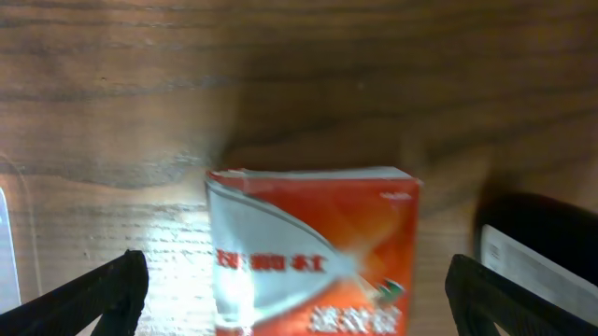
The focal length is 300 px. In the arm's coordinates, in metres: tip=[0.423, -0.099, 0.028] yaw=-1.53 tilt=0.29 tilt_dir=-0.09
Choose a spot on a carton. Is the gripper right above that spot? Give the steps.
Carton: pixel (313, 256)
Going straight down, the gripper lands at: (295, 269)
Offset right in the image ≈ 0.005 m
Offset up in the image ≈ 0.005 m
Image right, in the arm's axes = (cos(yaw), sin(yaw)) = (cos(-1.53), sin(-1.53)) = (0.041, -0.999)
Image up, in the arm's axes = (-sin(yaw), cos(yaw)) = (0.999, 0.041)
Move = offset right × image right + offset up × image up = 0.005 × (0.041, -0.999) + 0.005 × (0.999, 0.041) = (0.005, -0.005) m
New position = tip + move = (0.423, -0.099) + (0.005, -0.005) = (0.428, -0.104) m
Length of the move = √(0.005² + (-0.005)²) = 0.007 m
Lined up (within 0.02 m)? 0.007 < 0.02, so yes
